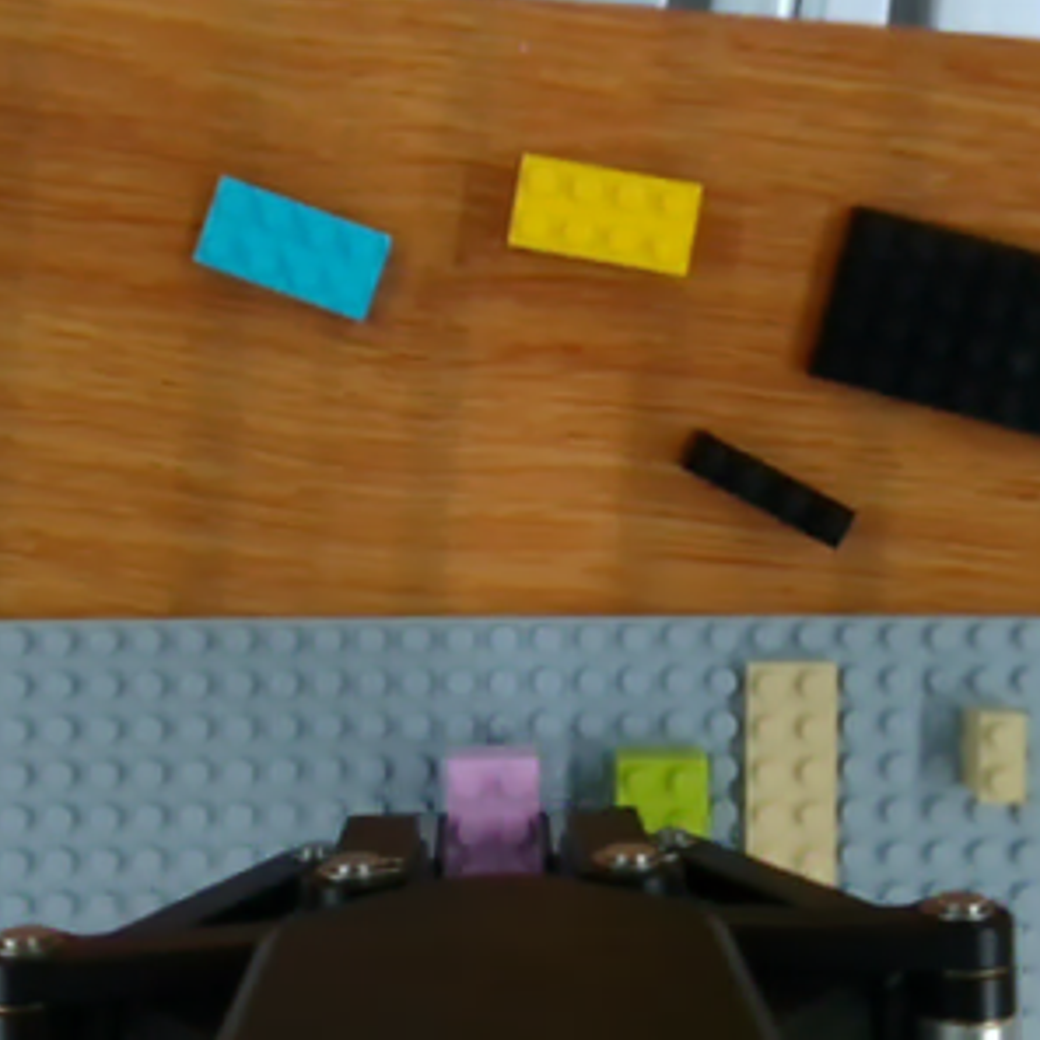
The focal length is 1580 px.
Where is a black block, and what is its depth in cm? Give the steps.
Pixel: (985, 327)
Endpoints: (979, 420), (1025, 250)
Size in the image = sqrt((1025 - 979)**2 + (420 - 250)**2) = 176 px
Real size ~ 3.1 cm
Depth = focal length * real size / size in the image = 1580 * 3.1 / 176 = 27.8 cm
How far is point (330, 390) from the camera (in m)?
0.287
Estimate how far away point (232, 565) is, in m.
0.288
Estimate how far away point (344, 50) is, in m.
0.286
